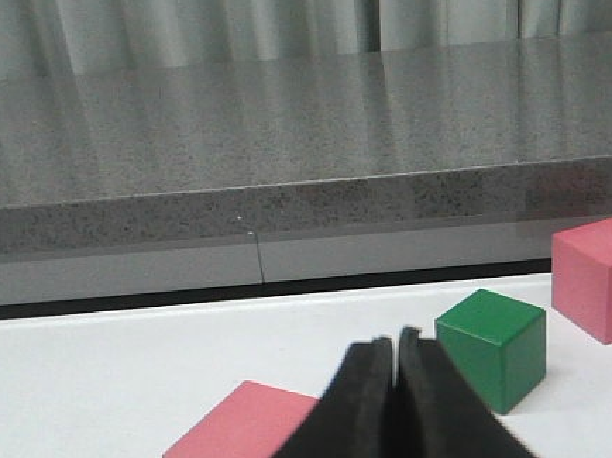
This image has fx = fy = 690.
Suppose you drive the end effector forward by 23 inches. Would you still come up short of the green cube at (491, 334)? Nope.
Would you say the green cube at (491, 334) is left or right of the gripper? right
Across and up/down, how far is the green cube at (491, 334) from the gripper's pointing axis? Right: 2.3 inches and down: 4.8 inches.
